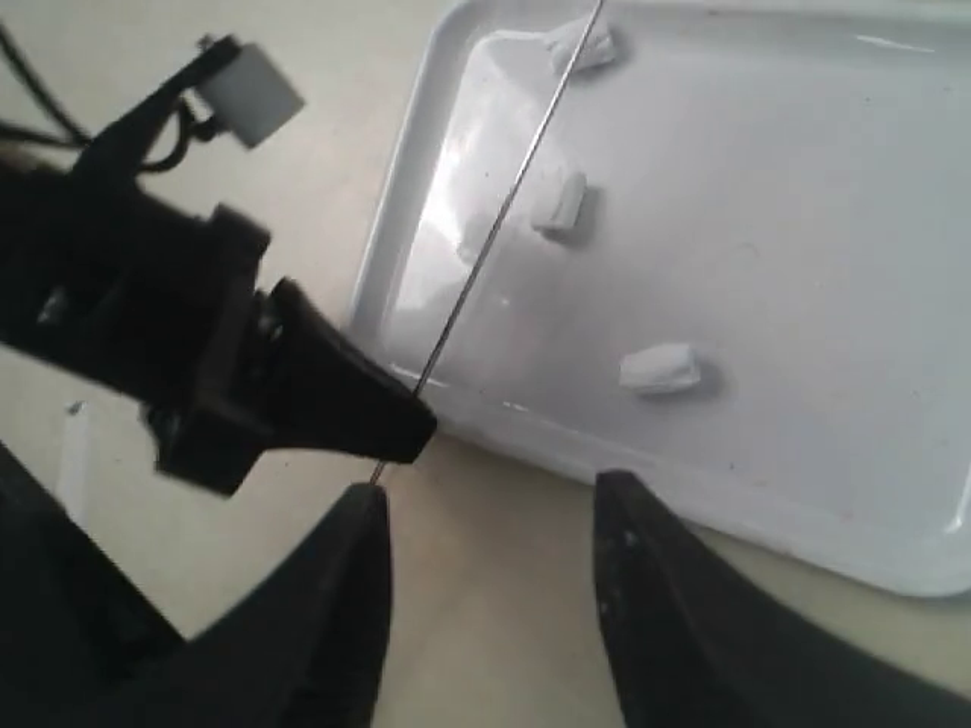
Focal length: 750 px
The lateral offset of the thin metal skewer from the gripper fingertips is 0.04 meters to the right.
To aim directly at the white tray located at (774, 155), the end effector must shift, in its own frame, up.
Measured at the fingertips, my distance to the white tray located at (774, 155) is 0.22 meters.
